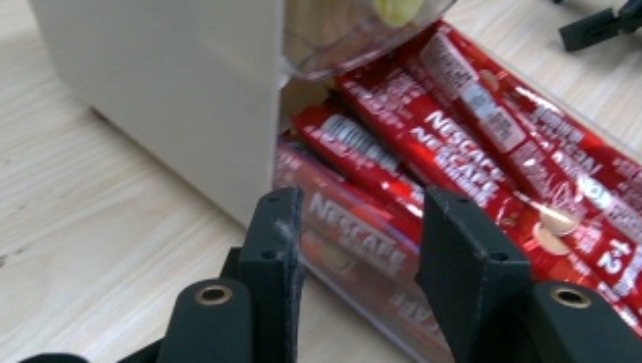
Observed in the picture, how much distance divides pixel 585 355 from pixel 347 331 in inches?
5.74

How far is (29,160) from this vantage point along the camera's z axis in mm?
230

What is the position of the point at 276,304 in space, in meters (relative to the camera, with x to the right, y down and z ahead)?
(-0.008, 0.021, 0.074)

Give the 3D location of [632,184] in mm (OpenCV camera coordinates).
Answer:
(137, 1, 193)

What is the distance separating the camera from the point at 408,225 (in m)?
0.15

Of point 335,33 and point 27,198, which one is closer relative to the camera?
point 335,33

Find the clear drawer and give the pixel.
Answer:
(608, 194)

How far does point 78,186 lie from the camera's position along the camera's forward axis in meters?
0.22

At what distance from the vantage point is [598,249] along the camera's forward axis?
0.16 meters

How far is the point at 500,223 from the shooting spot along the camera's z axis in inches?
6.07

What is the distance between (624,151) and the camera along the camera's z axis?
0.987ft

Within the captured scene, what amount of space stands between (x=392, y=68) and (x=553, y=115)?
7.6 centimetres

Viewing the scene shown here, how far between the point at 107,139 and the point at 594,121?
12.85 inches

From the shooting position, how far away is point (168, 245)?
0.21m

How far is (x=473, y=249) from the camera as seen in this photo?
7.7 cm

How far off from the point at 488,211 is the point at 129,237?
15.9 centimetres

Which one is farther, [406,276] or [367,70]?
[367,70]

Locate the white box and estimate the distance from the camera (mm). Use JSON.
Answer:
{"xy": [168, 62], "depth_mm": 161}

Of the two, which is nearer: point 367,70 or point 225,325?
point 225,325
